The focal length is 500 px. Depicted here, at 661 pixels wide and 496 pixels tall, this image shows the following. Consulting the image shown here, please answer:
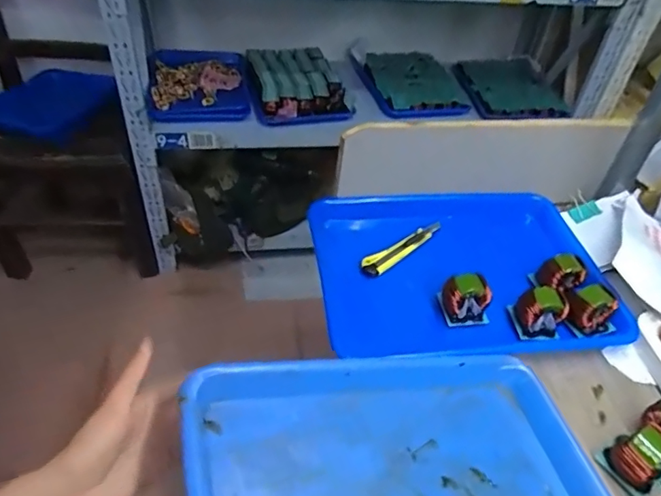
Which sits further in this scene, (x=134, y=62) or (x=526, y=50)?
(x=526, y=50)

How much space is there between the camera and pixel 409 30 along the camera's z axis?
1515 mm

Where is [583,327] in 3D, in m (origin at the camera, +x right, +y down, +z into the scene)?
(0.274, 0.086, 0.537)

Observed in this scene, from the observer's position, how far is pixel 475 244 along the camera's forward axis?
2.281 feet

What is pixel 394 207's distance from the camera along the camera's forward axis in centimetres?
66.5

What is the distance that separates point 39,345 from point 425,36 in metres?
1.528

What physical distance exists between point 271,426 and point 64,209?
1.489 metres

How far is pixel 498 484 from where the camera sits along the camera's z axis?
0.407 metres

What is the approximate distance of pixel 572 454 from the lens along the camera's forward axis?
436mm

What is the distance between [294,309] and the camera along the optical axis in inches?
62.00

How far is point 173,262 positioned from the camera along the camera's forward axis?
5.205 ft

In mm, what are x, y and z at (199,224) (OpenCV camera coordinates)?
(-397, -70, 1539)

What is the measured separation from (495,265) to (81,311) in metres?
1.360

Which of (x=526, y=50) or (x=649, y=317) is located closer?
(x=649, y=317)

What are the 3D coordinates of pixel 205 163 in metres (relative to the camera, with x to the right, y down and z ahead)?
(-0.407, -0.276, 1.659)

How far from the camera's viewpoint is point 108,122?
1.326m

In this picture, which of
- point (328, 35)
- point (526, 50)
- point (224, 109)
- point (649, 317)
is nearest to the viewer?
point (649, 317)

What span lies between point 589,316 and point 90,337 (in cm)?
149.4

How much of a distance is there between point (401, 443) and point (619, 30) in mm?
1303

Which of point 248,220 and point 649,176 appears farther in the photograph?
point 248,220

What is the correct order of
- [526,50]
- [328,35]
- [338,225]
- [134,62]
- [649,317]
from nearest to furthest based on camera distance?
[649,317] → [338,225] → [134,62] → [328,35] → [526,50]

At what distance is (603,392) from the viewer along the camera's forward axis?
502 mm

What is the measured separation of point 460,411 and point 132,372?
0.280 meters
